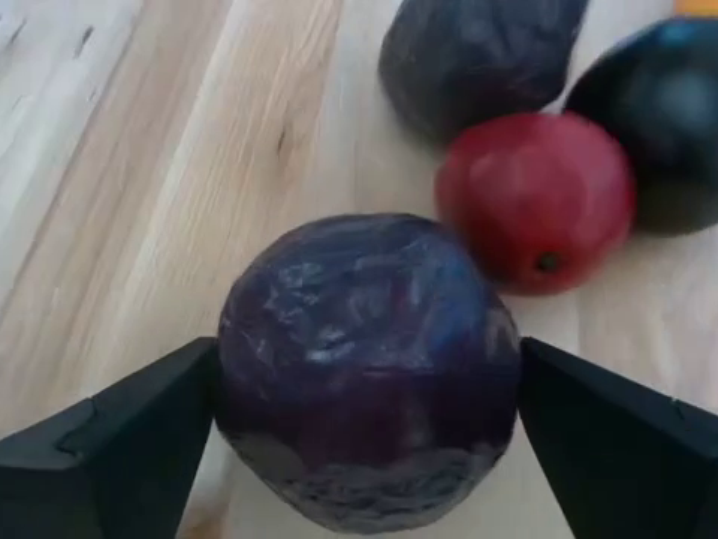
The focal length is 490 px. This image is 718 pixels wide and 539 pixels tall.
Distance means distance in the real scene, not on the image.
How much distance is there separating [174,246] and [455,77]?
96 mm

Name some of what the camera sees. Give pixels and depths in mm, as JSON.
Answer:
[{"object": "dark purple fruit", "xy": [364, 300], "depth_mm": 84}, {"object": "small red fruit", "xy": [537, 195], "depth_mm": 112}]

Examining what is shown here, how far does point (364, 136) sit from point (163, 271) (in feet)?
0.265

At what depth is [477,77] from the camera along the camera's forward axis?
0.431ft

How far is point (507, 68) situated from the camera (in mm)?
129

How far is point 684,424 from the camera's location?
0.226 ft

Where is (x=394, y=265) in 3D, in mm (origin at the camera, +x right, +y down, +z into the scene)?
(6, -1, 88)

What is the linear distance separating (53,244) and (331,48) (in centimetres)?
12.2

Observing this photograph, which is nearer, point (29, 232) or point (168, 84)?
point (29, 232)

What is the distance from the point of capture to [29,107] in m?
0.165

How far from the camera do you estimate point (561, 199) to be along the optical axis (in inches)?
4.41

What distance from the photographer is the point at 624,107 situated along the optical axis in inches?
5.07

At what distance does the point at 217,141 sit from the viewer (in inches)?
6.46

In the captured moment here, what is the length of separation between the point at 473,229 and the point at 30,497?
3.93 inches

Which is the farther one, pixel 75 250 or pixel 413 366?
pixel 75 250

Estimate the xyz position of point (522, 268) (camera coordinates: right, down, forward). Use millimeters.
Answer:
(38, 0, 116)

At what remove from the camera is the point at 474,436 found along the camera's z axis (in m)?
0.088

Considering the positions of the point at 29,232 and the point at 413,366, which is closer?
the point at 413,366
